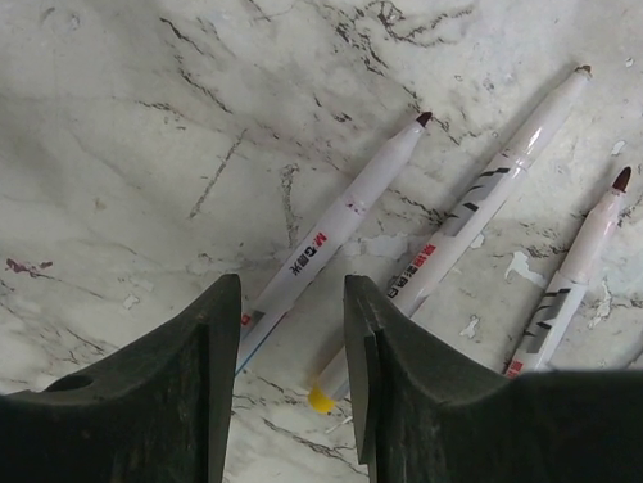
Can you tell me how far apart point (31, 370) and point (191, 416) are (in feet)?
0.374

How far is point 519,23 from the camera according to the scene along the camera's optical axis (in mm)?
131

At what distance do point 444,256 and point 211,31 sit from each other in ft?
0.292

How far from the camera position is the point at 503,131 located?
14.2cm

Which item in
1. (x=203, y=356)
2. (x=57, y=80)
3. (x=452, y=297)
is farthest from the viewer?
(x=452, y=297)

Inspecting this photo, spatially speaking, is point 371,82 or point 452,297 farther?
point 452,297

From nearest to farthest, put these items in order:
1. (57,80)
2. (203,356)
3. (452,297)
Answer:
(203,356) → (57,80) → (452,297)

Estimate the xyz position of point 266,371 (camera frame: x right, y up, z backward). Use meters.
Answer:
(-0.019, -0.044, -0.173)

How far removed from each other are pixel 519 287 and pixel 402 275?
0.039 m

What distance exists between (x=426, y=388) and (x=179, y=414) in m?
0.039

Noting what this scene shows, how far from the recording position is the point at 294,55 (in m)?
0.133

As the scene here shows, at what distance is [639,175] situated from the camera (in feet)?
0.484

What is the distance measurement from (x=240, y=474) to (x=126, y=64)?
5.83 inches

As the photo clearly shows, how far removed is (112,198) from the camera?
0.148 meters

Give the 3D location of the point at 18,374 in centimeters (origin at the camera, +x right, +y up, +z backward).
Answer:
(-10.4, -4.5, -17.2)

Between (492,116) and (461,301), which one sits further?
(461,301)

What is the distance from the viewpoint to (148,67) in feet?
0.437

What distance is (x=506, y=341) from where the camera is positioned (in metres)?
0.169

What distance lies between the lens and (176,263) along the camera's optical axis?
156 millimetres

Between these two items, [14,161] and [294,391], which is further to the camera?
[294,391]

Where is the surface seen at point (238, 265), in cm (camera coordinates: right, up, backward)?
(-2.6, -0.7, -15.7)

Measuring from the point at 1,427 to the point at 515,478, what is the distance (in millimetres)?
40

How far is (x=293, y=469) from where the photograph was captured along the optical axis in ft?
0.624
